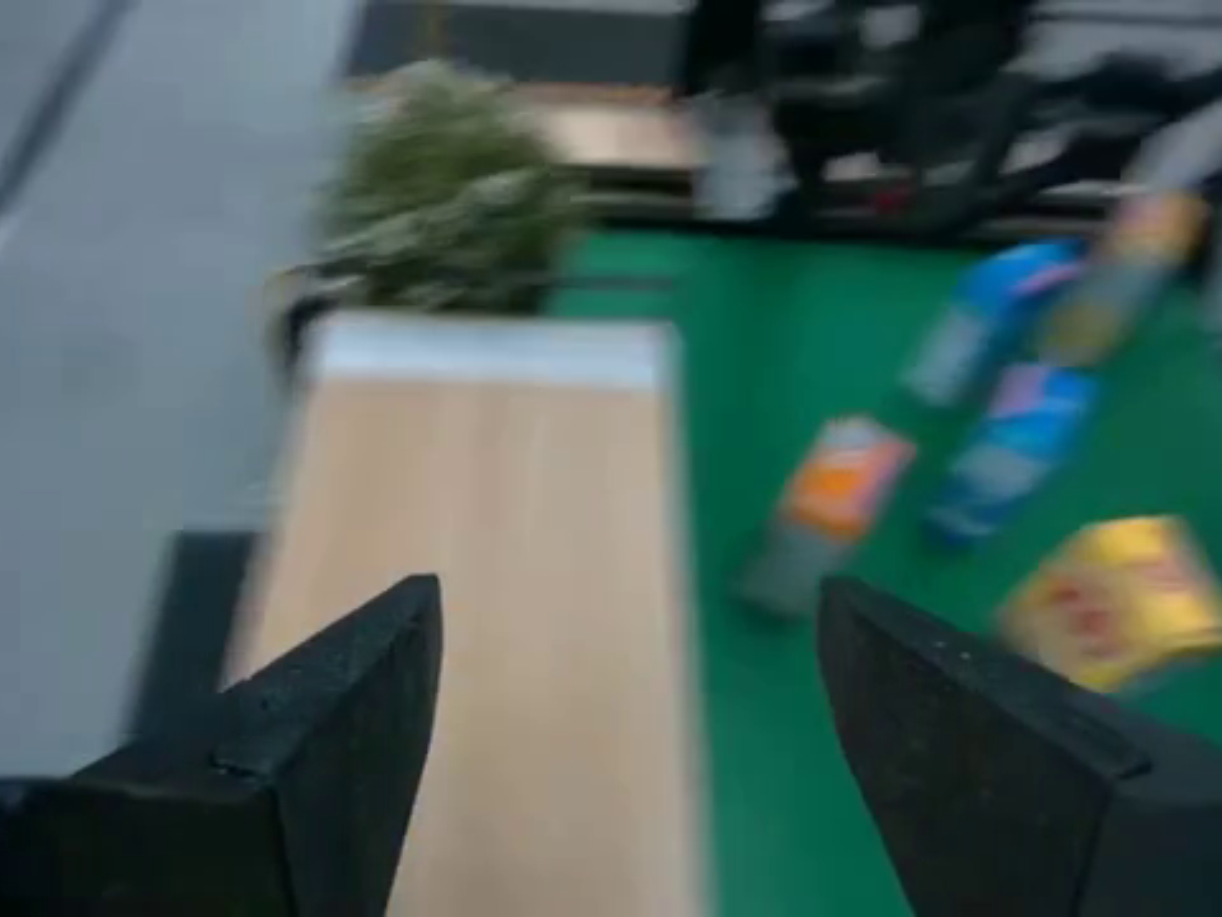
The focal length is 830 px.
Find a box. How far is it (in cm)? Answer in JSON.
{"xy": [1118, 612], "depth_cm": 43.8}
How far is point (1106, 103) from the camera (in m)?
0.395
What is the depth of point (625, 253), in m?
0.724
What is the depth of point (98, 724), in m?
1.283
